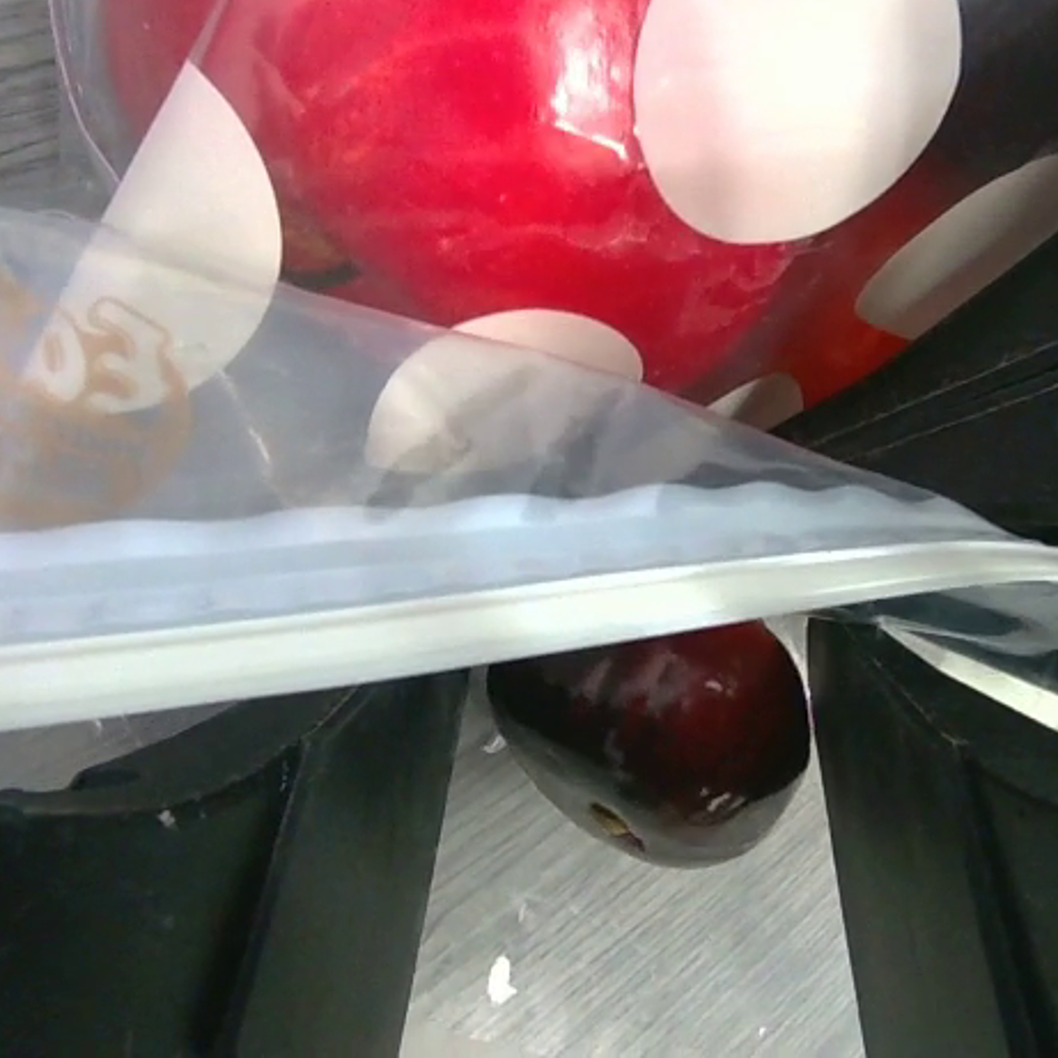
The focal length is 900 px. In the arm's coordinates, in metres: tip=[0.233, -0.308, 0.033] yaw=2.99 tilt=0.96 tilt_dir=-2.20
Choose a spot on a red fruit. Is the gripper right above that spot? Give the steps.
Red fruit: pixel (664, 742)
Going straight down, the gripper lands at: (634, 614)
Error right in the picture ≈ -0.019 m (as if seen from straight overhead; perspective puts the point's pixel right of the landing spot)
Error up in the picture ≈ -0.009 m
Picture right, in the arm's axes = (cos(yaw), sin(yaw)) = (cos(2.99), sin(2.99)) = (-0.989, 0.151)
Picture up, in the arm's axes = (-sin(yaw), cos(yaw)) = (-0.151, -0.989)
Move = error right · picture right + error up · picture up = -0.019 · (-0.989, 0.151) + (-0.009) · (-0.151, -0.989) = (0.020, 0.006) m
Goal = tip + move = (0.233, -0.308) + (0.020, 0.006) = (0.253, -0.302) m
Distance to move = √(0.020² + 0.006²) = 0.021 m
Lined up (within 0.02 m)? 0.021 ≥ 0.02, so no
